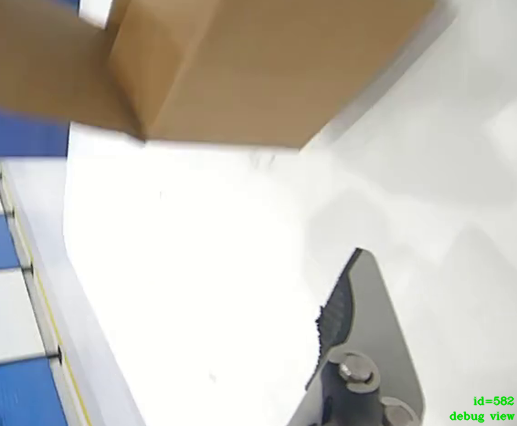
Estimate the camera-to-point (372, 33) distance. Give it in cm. 17.4
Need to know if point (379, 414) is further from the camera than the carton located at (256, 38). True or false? false
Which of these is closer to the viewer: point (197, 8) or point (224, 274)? point (197, 8)
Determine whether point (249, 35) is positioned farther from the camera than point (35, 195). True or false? false
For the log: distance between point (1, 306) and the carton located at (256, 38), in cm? 444.5
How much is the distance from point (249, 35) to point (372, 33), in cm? 4.9
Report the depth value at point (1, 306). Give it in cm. 374.3
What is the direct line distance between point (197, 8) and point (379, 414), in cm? 12.2
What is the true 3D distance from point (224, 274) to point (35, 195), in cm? 430.3
